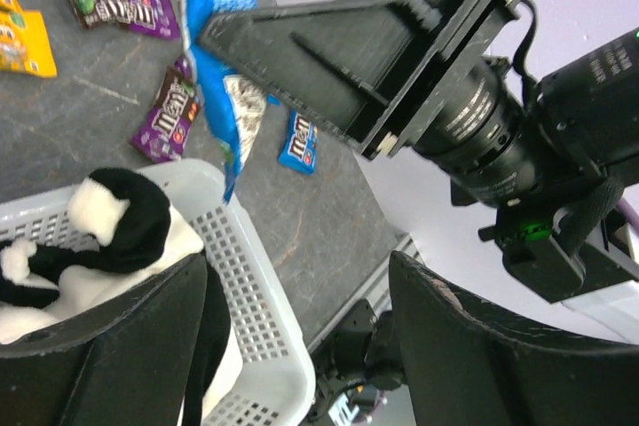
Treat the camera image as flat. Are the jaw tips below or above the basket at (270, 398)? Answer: above
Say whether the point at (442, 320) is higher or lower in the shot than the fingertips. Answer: lower
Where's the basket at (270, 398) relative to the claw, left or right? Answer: left
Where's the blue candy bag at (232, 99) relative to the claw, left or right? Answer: left
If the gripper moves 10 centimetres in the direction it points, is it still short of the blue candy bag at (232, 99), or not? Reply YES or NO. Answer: NO
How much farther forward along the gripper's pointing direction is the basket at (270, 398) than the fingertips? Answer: ~17 millimetres
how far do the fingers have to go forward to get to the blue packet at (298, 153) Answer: ~362 millimetres
